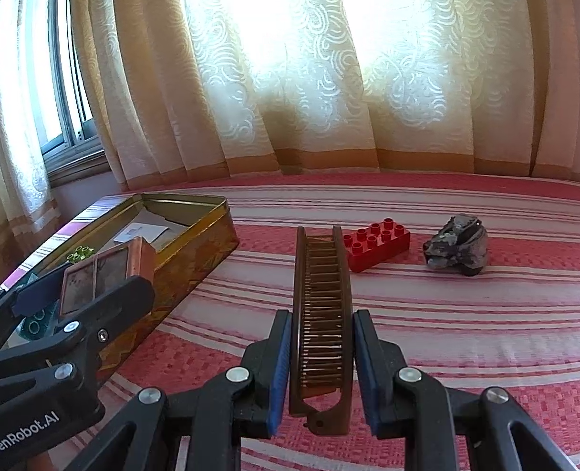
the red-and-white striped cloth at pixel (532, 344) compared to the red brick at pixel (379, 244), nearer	red-and-white striped cloth
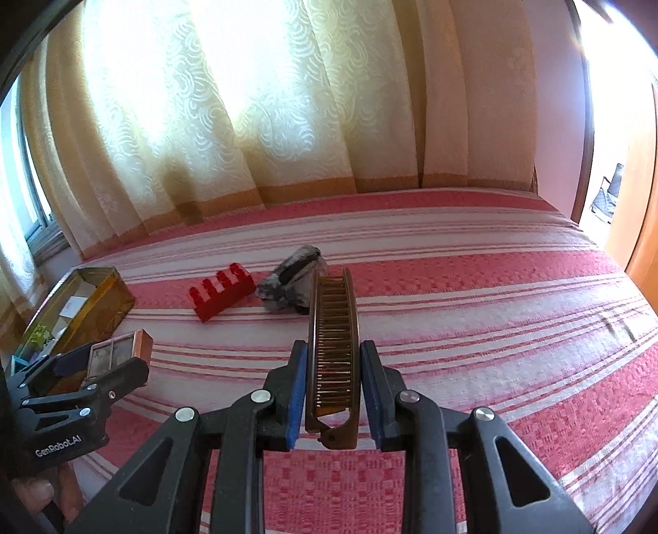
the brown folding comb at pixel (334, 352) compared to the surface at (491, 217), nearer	brown folding comb at pixel (334, 352)
